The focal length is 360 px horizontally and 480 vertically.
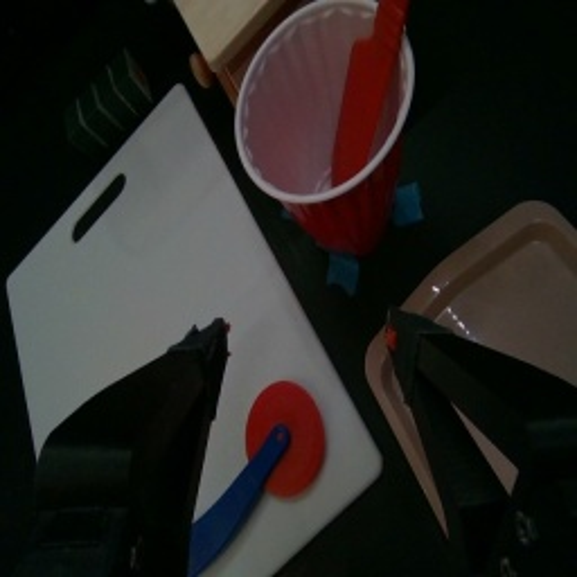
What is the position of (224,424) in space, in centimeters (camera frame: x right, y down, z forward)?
(-4.6, 7.3, 25.4)

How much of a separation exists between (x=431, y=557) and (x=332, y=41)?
0.720ft

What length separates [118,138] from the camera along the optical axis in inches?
14.34

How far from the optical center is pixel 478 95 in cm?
24.1

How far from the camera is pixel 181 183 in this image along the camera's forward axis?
31.9 cm

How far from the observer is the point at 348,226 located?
0.622 ft

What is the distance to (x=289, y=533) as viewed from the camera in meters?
0.223

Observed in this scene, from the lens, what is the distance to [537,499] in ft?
0.230

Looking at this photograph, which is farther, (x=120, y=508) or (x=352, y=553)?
(x=352, y=553)

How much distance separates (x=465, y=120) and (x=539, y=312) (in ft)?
0.352

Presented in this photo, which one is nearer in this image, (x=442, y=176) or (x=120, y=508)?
(x=120, y=508)

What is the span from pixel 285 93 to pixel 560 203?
0.171 m

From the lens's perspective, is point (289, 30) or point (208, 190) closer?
point (289, 30)

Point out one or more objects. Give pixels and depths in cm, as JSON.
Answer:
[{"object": "white cutting board", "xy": [136, 271], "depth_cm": 31.7}, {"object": "tan plate", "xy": [485, 305], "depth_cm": 21.0}, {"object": "blue handle", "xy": [267, 463], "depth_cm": 22.8}, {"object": "red cup", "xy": [327, 125], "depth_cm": 23.1}]

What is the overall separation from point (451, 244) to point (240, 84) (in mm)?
155

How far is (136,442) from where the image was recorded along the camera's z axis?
0.240 feet

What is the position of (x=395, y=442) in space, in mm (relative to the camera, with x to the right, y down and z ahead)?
(66, 70, 215)

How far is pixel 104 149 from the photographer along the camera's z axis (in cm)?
36.5
